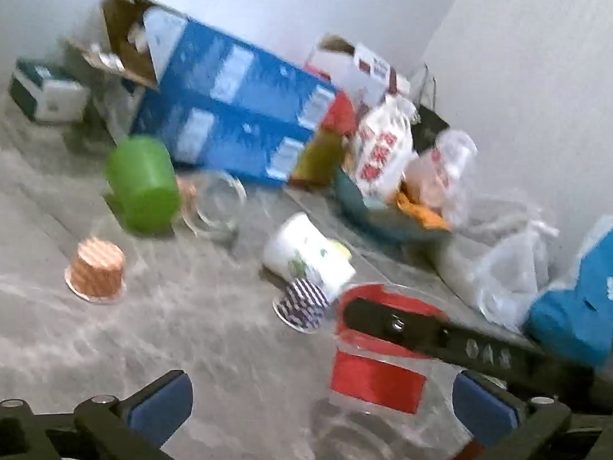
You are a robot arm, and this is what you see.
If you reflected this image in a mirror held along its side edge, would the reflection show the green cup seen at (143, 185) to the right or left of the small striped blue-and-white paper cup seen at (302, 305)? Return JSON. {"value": "right"}
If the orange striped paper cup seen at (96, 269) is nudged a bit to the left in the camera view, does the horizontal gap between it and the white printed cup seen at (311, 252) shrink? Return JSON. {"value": "no"}
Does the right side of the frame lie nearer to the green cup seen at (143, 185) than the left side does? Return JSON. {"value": "no"}
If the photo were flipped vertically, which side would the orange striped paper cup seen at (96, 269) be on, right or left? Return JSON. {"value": "left"}
